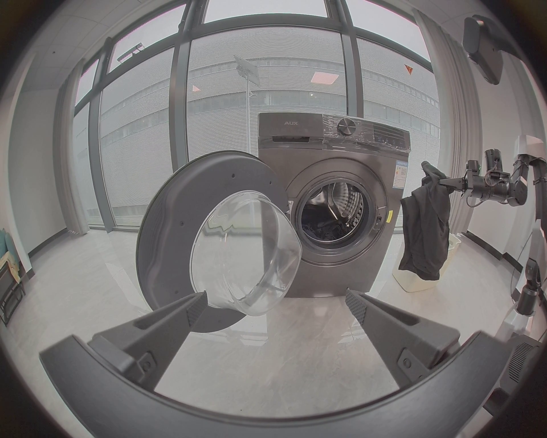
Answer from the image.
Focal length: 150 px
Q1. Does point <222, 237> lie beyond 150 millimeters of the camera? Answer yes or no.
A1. Yes.

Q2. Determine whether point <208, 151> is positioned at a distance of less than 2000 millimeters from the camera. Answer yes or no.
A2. Yes.

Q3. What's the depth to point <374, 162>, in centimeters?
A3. I'd estimate 45.0 centimeters.

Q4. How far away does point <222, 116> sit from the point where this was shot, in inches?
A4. Approximately 41.2 inches.

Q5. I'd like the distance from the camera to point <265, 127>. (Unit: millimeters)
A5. About 432 millimeters from the camera.

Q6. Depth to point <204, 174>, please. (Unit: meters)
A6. That's 0.221 meters.

